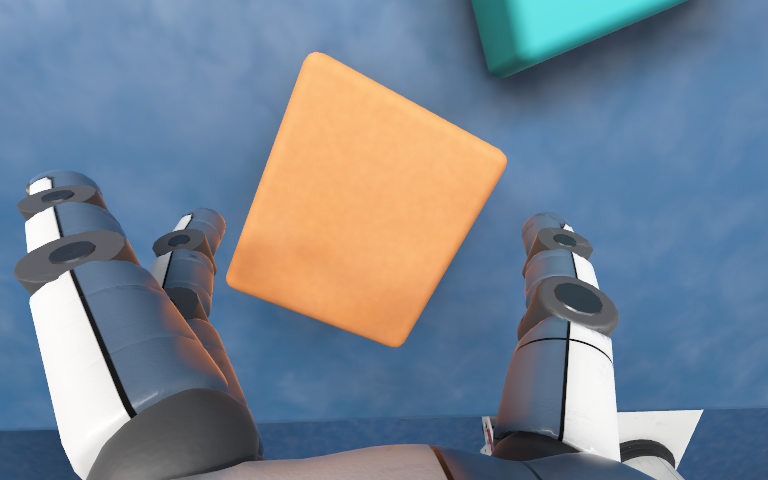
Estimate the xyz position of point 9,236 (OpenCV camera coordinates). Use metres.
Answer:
(-0.306, -0.003, 0.247)

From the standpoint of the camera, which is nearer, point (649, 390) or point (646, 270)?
point (646, 270)

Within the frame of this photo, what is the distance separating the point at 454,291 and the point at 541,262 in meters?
0.185

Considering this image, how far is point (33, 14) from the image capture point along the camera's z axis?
0.667ft

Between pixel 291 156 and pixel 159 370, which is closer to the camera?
pixel 159 370

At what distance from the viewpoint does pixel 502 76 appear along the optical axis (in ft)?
0.712

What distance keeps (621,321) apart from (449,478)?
0.369 m

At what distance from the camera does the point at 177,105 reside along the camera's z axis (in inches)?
8.86

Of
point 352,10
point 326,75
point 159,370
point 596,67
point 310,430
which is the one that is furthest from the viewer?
point 310,430

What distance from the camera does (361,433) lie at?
1.317 metres

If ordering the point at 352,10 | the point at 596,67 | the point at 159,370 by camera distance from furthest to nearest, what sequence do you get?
the point at 596,67 → the point at 352,10 → the point at 159,370

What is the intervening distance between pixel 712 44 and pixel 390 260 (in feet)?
0.996

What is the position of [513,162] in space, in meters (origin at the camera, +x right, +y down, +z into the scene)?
(0.108, -0.065, 0.253)

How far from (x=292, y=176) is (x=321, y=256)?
47mm

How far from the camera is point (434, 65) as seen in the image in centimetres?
22.7

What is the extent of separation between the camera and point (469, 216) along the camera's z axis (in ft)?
0.563

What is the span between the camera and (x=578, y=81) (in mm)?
236

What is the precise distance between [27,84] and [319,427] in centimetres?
141.0

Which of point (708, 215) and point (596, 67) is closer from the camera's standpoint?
point (596, 67)

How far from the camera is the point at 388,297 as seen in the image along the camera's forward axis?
7.26 inches

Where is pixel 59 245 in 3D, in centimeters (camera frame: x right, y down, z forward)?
(-6.9, 0.1, 6.4)

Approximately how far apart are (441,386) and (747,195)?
0.336 metres

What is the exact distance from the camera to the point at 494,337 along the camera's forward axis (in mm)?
307
